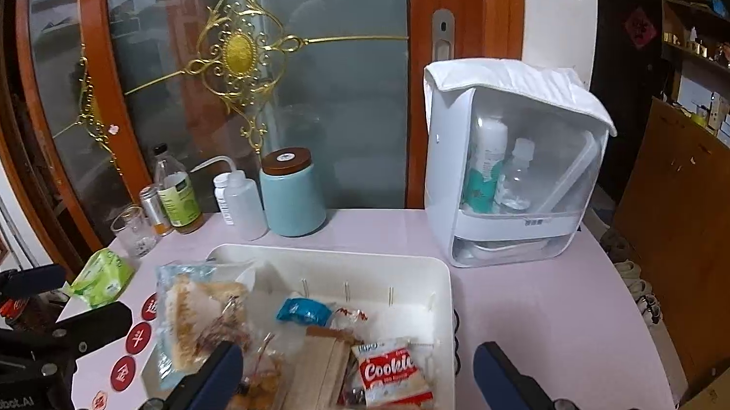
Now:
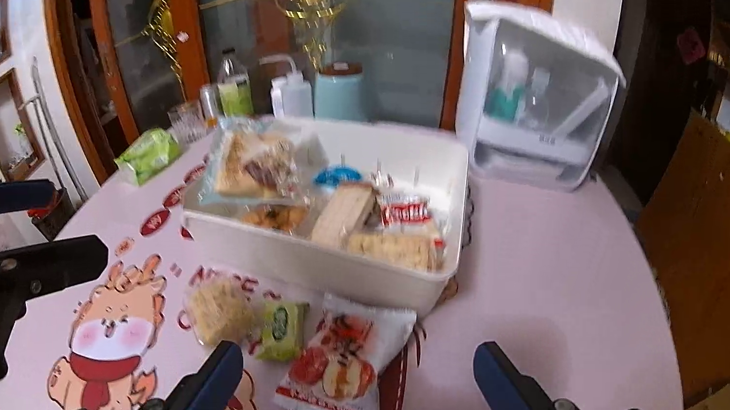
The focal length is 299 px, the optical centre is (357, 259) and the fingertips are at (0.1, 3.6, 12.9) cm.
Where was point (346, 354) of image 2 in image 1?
out of view
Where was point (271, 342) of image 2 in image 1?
out of view
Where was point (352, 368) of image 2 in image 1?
out of view
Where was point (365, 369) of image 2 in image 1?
out of view
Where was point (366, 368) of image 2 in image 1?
out of view
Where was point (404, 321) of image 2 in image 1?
out of view
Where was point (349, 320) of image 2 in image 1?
out of view
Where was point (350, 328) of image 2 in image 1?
out of view
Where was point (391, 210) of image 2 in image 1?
[371, 367]
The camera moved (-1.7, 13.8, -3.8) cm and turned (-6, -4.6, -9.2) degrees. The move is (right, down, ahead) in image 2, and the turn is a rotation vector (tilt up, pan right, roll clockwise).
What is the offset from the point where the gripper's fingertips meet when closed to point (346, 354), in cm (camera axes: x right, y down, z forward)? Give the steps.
In image 1: out of view, so can't triangulate
Depth ~ 22.9 cm
Right of the camera ~ -0.9 cm
Down from the camera ~ 7.6 cm
From the fingertips = (right, down, depth) - fingertips = (-0.9, 7.6, 22.9) - (0.1, 3.6, 12.9) = (-1.0, 4.0, 10.0) cm
Between the fingers? no
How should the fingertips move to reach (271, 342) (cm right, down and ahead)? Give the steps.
In image 1: out of view, so can't triangulate
Depth ~ 26.0 cm
Right of the camera ~ -7.9 cm
Down from the camera ~ 7.7 cm
From the fingertips = (right, down, depth) - fingertips = (-7.9, 7.7, 26.0) - (0.1, 3.6, 12.9) = (-8.0, 4.1, 13.1) cm
Between the fingers? no
